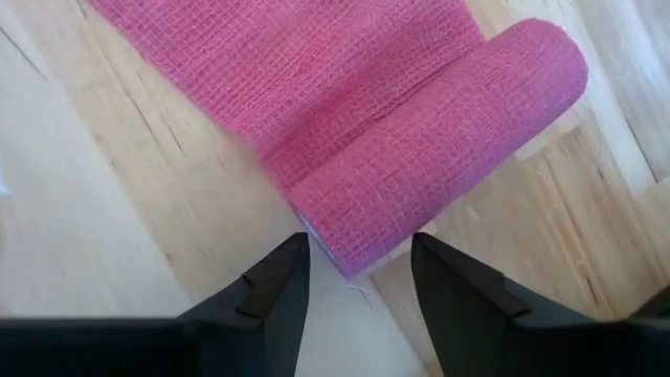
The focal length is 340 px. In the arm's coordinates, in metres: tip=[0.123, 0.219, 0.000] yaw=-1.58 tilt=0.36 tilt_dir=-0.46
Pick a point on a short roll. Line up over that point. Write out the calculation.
Short roll: at (440, 178)
Spot straight below the gripper: (366, 244)
Error right in the picture ≈ 0.016 m
Error up in the picture ≈ 0.022 m
Picture right, in the arm's axes = (cos(yaw), sin(yaw)) = (cos(-1.58), sin(-1.58)) = (-0.009, -1.000)
Picture up, in the arm's axes = (-sin(yaw), cos(yaw)) = (1.000, -0.009)
Move = error right × picture right + error up × picture up = 0.016 × (-0.009, -1.000) + 0.022 × (1.000, -0.009) = (0.022, -0.016) m
Goal = tip + move = (0.123, 0.219) + (0.022, -0.016) = (0.145, 0.203) m
Length of the move = √(0.022² + (-0.016)²) = 0.027 m
Lined up already (within 0.02 m)? 0.027 ≥ 0.02, so no
